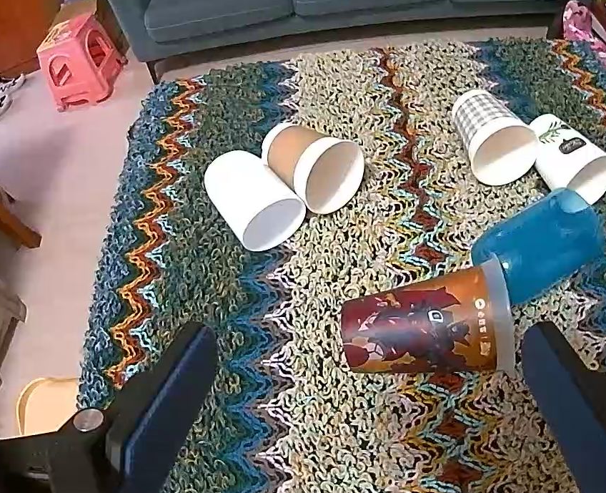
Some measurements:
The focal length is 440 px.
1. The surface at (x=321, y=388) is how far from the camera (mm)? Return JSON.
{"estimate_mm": 323}
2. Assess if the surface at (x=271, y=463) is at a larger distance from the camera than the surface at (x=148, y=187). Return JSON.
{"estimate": false}
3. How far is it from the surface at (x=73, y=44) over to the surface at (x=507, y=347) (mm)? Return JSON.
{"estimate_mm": 1884}
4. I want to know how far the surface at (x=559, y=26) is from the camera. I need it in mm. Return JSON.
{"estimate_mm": 1289}
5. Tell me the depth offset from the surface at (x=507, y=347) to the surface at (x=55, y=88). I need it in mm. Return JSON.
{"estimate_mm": 1418}
